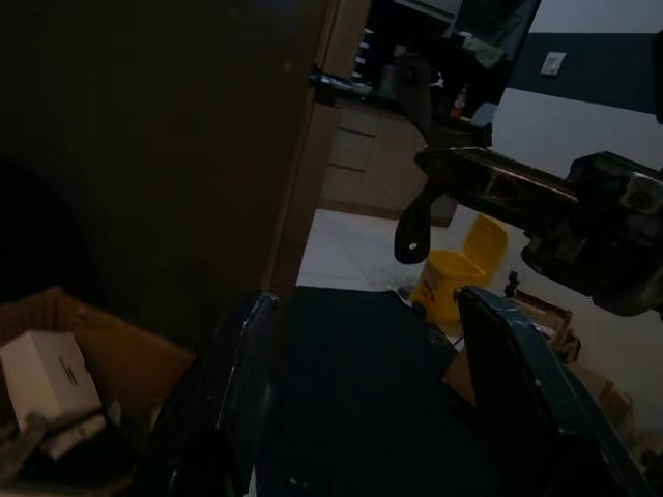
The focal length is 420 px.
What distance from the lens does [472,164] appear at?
0.207m

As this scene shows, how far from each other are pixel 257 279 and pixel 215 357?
0.704 meters

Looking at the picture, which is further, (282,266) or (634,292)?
(282,266)

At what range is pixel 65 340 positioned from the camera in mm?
538

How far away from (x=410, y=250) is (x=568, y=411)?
18.0 cm

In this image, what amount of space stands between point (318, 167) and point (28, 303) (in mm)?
447

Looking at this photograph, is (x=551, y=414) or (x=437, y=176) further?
(x=437, y=176)

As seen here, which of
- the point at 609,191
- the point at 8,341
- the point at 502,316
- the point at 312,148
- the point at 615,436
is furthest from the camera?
the point at 312,148

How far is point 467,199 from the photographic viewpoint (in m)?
0.217

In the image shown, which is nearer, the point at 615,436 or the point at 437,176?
the point at 615,436

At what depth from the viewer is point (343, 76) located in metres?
0.652

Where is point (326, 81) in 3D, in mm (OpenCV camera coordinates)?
(-15, -254, 646)

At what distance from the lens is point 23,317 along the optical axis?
50.4 centimetres

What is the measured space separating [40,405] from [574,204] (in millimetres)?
567

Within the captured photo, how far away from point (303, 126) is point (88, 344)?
43.9 cm

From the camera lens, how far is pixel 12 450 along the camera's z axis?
0.438m

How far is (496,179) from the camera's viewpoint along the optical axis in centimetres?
20.3

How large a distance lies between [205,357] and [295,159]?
2.083 ft

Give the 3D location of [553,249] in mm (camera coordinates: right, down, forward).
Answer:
(105, 1, 204)

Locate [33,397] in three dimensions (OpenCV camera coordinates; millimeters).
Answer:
(-349, 173, 482)

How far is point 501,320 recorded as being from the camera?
8.7 cm

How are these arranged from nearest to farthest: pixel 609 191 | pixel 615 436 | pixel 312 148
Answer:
pixel 615 436, pixel 609 191, pixel 312 148

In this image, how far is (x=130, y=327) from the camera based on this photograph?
55.6 cm
